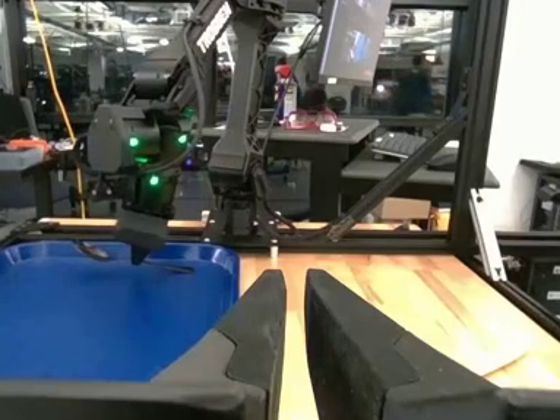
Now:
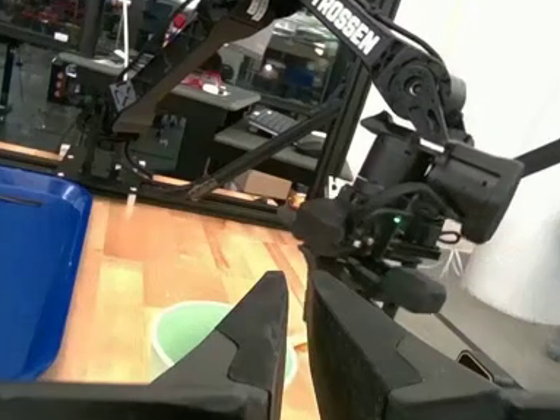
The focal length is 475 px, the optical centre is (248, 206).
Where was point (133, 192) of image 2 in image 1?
[275, 244]
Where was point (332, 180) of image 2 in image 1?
[475, 192]
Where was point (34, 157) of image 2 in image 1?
[181, 228]
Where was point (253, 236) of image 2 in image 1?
[402, 266]
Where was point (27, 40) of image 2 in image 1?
hidden
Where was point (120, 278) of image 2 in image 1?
hidden
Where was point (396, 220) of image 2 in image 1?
moved
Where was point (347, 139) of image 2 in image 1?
[483, 144]
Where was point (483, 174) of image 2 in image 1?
moved
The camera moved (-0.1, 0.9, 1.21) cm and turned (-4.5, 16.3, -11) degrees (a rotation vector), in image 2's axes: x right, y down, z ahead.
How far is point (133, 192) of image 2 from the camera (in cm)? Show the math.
Same point in image 1: (275, 244)
Lens distortion: small
Without the rotation = (275, 244) rotated by (4.5, -16.3, 11) degrees = (134, 198)
Shift in y = 198 − 192 = 6 px, too small to triangulate
Depth by eye ≈ 75.2 cm
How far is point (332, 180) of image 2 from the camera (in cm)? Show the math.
Same point in image 1: (475, 192)
Lens distortion: small
Without the rotation = (475, 192) rotated by (4.5, -16.3, 11) degrees = (328, 185)
Shift in y = 185 − 180 = 5 px, too small to triangulate
Depth by eye ≈ 83.0 cm
